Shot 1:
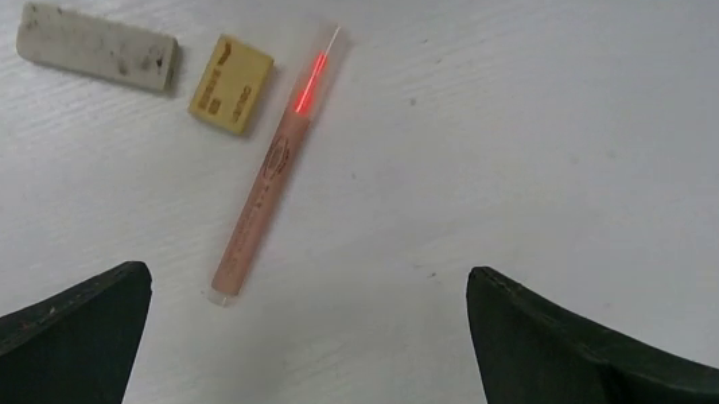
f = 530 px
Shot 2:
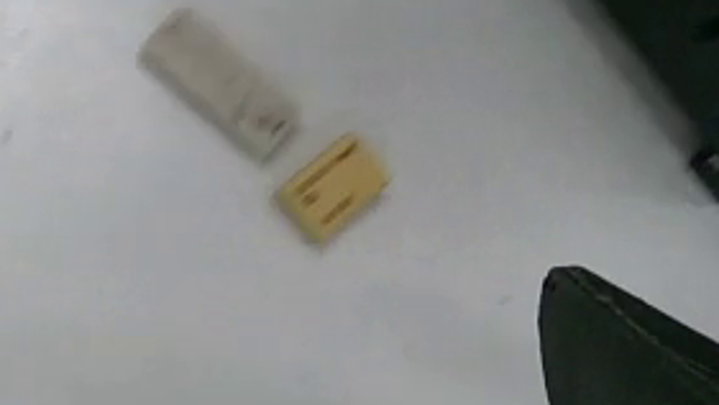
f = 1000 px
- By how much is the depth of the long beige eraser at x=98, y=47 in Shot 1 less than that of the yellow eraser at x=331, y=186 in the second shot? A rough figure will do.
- 6 inches
